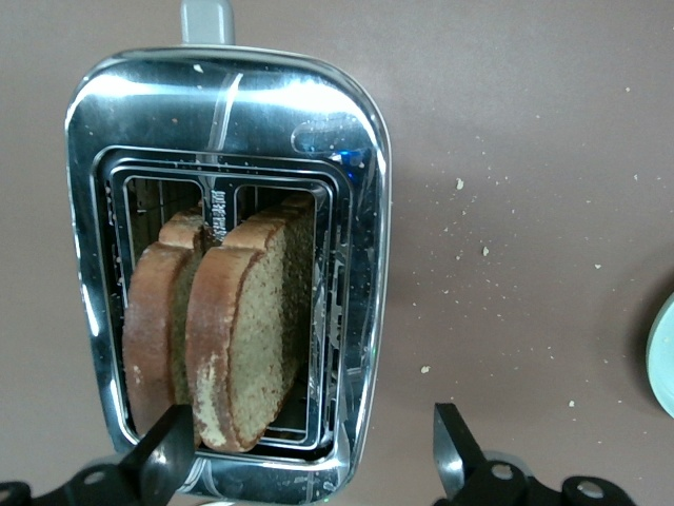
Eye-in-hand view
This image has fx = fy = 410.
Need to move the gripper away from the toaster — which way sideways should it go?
right

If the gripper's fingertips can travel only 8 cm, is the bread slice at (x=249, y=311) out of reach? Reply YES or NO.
NO

